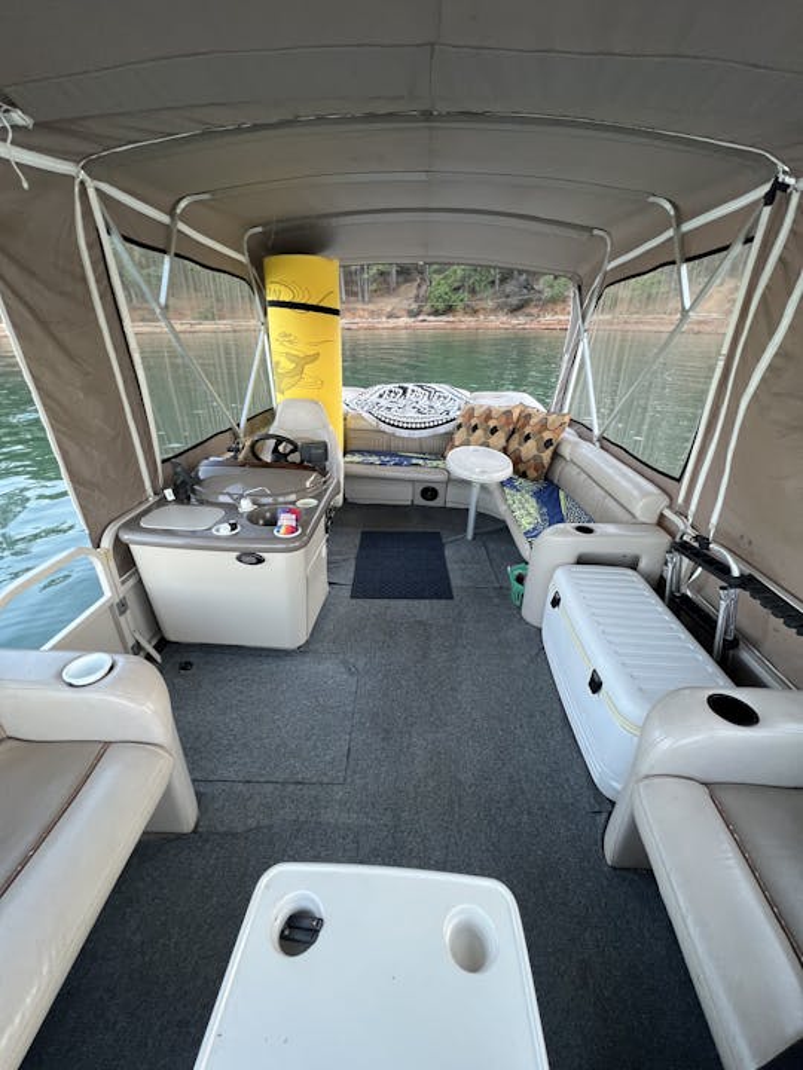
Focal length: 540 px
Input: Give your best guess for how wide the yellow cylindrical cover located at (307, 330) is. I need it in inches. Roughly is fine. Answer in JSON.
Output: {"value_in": 16}
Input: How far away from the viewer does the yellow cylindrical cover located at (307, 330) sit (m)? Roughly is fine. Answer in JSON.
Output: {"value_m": 3.12}
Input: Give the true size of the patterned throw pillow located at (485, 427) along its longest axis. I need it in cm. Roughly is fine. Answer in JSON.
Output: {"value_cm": 55}
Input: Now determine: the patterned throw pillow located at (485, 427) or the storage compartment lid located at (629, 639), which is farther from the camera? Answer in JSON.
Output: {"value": "patterned throw pillow"}
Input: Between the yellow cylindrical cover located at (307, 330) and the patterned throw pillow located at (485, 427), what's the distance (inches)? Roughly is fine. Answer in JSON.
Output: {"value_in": 47}
